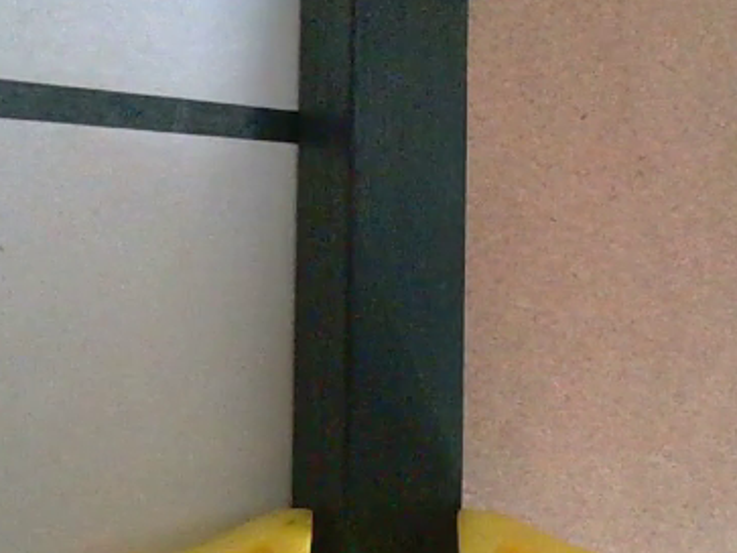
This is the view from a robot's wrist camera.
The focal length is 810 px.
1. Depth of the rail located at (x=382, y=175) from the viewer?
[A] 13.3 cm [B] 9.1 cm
B
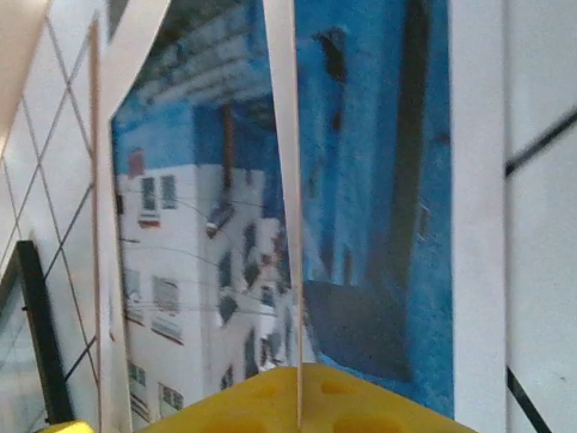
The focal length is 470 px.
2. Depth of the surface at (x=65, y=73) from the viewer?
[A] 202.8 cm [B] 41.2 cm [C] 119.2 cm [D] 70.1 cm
B
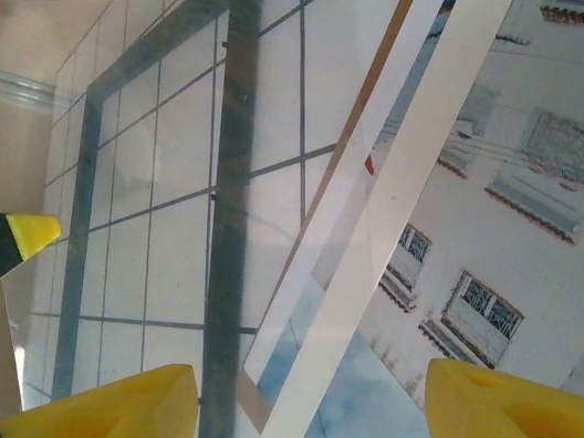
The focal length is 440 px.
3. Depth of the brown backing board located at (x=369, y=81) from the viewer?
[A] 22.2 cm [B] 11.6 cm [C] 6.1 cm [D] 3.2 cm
A
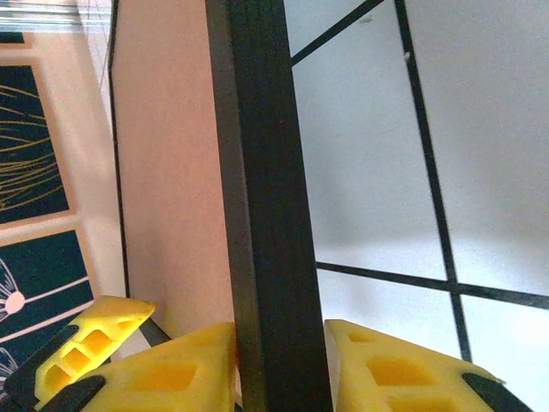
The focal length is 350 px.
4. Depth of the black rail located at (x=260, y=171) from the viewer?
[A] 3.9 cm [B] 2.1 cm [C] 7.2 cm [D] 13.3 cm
C
